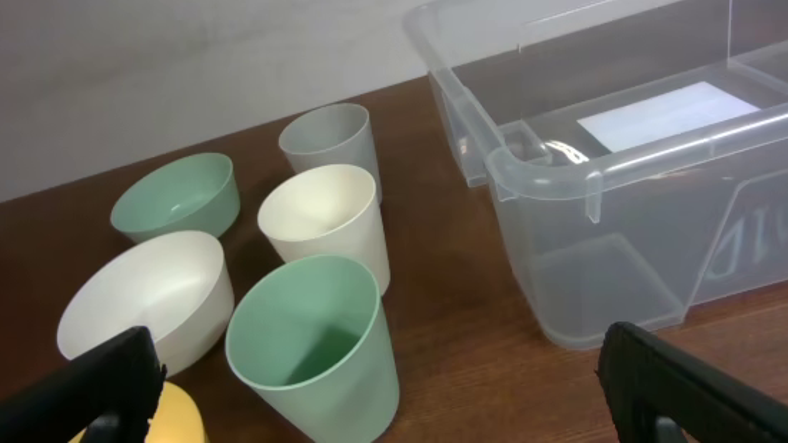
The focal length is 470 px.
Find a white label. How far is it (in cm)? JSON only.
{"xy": [695, 106], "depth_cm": 39.9}
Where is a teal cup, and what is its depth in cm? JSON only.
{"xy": [185, 197], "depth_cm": 49.5}
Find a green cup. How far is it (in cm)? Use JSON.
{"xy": [308, 349], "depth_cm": 27.2}
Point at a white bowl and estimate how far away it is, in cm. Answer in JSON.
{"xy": [159, 287], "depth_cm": 37.4}
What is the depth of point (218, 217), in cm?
43.2
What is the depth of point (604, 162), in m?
0.166
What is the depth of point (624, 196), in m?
0.178
